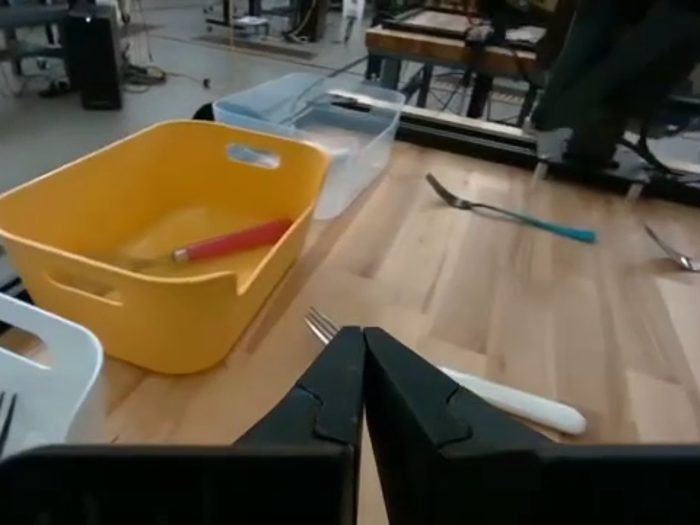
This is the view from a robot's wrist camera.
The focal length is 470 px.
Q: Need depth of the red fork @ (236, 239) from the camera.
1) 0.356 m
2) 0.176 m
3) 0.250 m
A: 1
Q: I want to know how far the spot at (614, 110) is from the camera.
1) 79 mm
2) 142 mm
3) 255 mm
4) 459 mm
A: 3
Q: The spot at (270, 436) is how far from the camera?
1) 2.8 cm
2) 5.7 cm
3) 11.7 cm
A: 2
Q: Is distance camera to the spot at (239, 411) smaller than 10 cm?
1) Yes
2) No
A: 2
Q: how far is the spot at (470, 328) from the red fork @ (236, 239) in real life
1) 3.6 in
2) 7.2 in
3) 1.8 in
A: 2
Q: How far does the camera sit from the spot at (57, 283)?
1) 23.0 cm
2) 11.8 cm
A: 1
